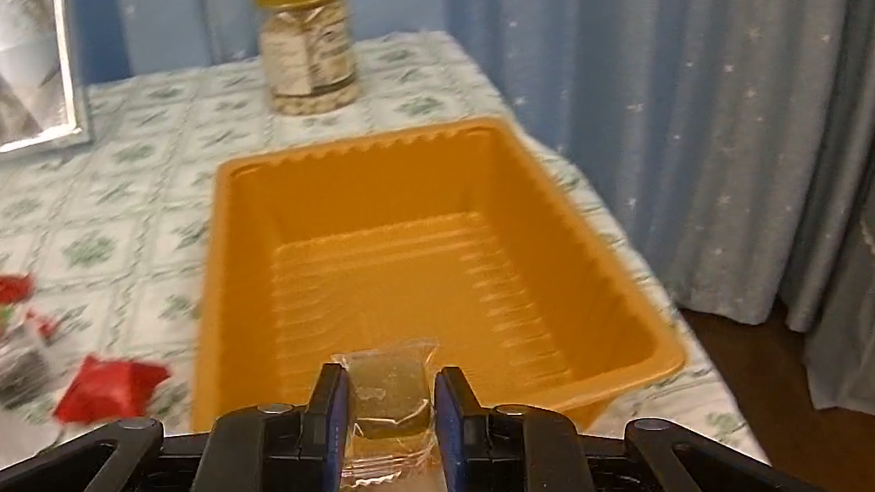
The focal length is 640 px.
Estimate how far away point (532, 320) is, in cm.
37.6
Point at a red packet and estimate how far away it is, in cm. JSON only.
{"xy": [107, 387], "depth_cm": 31.5}
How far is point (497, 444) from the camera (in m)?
0.096
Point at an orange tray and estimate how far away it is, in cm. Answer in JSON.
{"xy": [442, 234], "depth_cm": 45.9}
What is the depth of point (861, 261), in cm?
101.7
